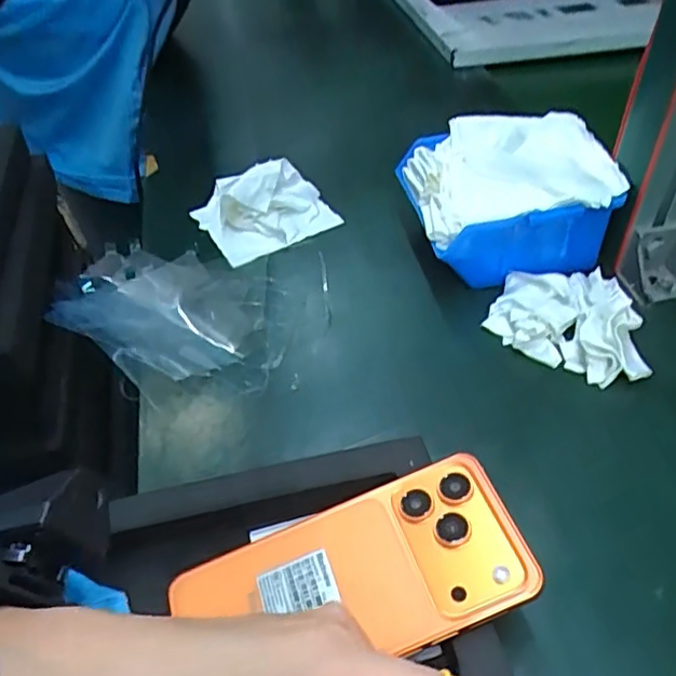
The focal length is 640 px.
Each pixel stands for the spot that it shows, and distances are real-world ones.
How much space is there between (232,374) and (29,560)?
0.691 feet

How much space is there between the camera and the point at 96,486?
0.25 metres

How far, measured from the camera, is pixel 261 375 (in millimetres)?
428

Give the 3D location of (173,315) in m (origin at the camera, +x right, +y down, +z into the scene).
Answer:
(-0.120, -0.016, 0.466)

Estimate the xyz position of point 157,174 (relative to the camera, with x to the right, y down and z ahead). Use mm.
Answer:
(-176, -159, 623)

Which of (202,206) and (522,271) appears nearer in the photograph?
(522,271)

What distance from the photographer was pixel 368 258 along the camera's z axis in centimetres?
50.7

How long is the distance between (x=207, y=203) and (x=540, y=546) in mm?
380

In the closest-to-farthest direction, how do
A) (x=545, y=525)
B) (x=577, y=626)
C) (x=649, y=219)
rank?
(x=577, y=626), (x=545, y=525), (x=649, y=219)

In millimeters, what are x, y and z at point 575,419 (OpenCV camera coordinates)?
(144, 49, 388)

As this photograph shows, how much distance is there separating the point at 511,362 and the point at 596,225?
11.2 centimetres

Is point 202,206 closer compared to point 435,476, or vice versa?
point 435,476

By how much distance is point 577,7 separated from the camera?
772mm

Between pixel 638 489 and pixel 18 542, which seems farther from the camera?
pixel 638 489

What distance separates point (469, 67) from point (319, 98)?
0.17 m

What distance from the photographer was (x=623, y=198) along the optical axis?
0.43 m

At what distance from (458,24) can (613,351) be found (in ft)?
1.58

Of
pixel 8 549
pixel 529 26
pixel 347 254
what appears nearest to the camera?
pixel 8 549

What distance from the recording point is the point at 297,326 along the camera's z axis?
17.95 inches

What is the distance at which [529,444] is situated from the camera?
1.243ft

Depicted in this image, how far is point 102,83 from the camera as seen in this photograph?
66.4 cm

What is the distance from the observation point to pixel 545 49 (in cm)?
68.4

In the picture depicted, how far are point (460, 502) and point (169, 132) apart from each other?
21.29 inches
